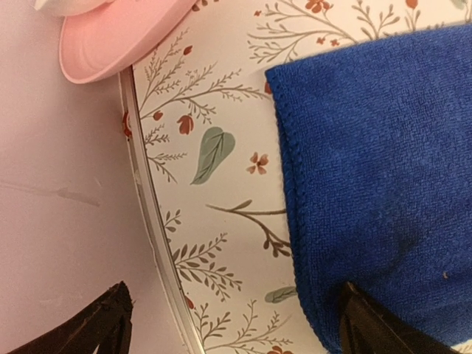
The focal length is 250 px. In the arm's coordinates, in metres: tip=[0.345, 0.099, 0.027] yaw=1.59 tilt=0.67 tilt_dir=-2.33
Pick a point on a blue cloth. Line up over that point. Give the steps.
Blue cloth: at (374, 114)
Going straight down, the gripper lands at: (260, 279)
Error right in the image ≈ 0.051 m
Error up in the image ≈ 0.075 m
Image right, in the arm's axes = (cos(yaw), sin(yaw)) = (cos(1.59), sin(1.59)) = (-0.019, 1.000)
Image up, in the arm's axes = (-sin(yaw), cos(yaw)) = (-1.000, -0.019)
Move = error right · image right + error up · image up = 0.051 · (-0.019, 1.000) + 0.075 · (-1.000, -0.019) = (-0.076, 0.050) m
Target = tip + move = (0.345, 0.099) + (-0.076, 0.050) = (0.269, 0.149) m
Distance to move = √((-0.076)² + 0.050²) = 0.091 m
Lined up before moving (within 0.02 m)? 0.091 ≥ 0.02, so no
